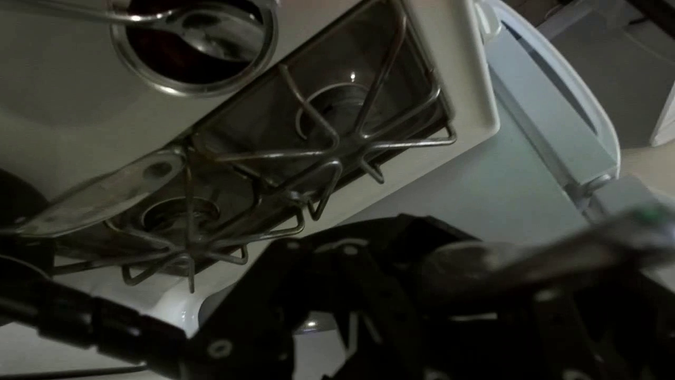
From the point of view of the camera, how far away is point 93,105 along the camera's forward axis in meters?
0.288

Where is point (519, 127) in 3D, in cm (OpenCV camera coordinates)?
(24.3, -8.7, 52.7)

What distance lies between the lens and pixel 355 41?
0.335 meters

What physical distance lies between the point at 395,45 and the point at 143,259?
354mm

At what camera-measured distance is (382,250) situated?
12.5cm

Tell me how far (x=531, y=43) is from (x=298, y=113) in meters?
0.375

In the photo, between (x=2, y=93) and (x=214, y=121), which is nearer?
(x=2, y=93)

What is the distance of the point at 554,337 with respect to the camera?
7.8cm

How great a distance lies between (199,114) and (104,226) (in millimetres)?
191

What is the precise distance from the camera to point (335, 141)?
36.6 centimetres

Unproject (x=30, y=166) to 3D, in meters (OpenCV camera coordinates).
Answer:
(-0.253, -0.020, 0.317)

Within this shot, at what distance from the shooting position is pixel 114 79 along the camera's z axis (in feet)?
0.910

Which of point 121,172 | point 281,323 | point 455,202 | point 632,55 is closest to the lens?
point 281,323

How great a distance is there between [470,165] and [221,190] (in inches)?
13.30

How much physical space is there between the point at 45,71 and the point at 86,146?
0.257 feet

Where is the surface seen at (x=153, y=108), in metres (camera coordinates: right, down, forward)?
(-0.150, -0.066, 0.310)

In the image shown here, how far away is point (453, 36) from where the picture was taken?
34.6cm

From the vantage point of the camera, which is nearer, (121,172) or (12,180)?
(121,172)

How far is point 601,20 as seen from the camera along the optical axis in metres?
1.443

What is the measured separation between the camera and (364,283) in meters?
0.102

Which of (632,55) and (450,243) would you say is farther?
(632,55)

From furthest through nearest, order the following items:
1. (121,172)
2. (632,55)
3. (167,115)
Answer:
(632,55), (167,115), (121,172)

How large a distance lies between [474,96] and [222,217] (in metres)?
0.330
